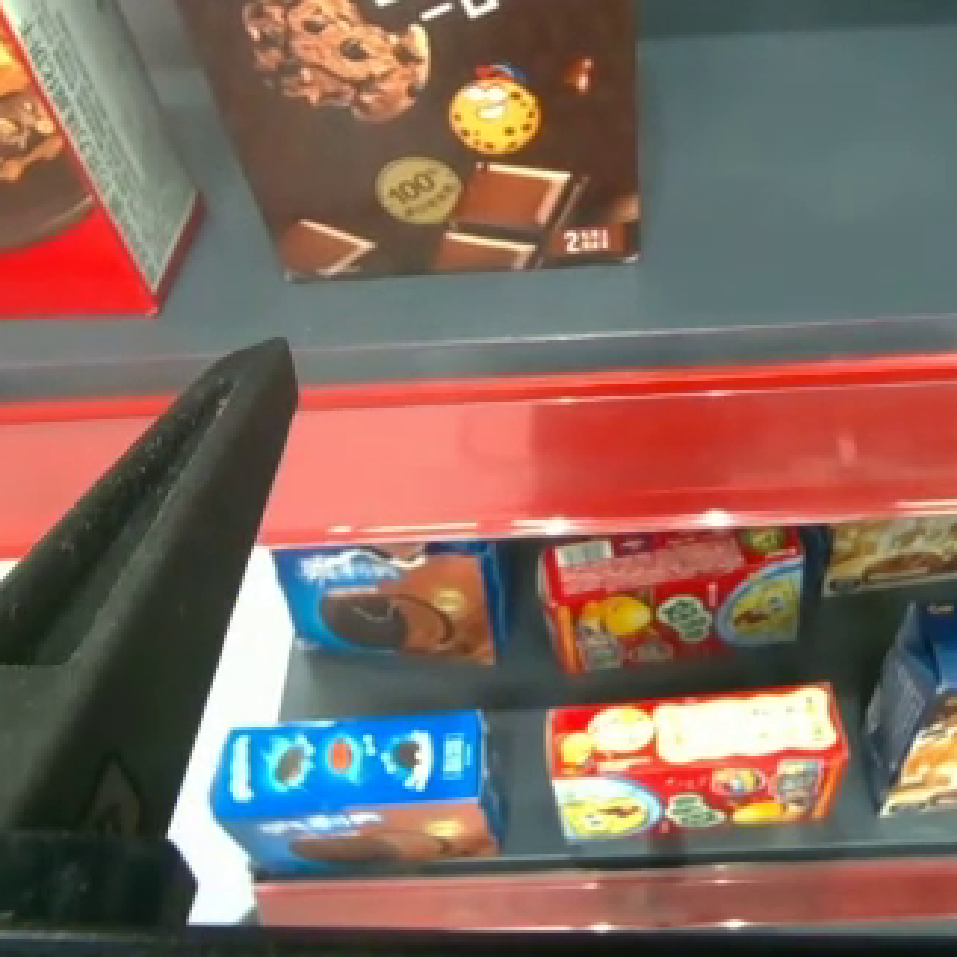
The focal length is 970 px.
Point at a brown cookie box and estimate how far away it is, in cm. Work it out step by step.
Location: (432, 72)
Edge pixels: (208, 87), (636, 80)
Span in pixels = √((636 − 208)² + (87 − 80)²) = 428 px
Physical span ≈ 8.7 cm
Depth = focal length × physical span / span in pixels = 970 × 8.7 / 428 = 19.7 cm
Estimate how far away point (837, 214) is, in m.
0.24
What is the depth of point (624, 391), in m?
0.21
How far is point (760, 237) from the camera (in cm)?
23.8
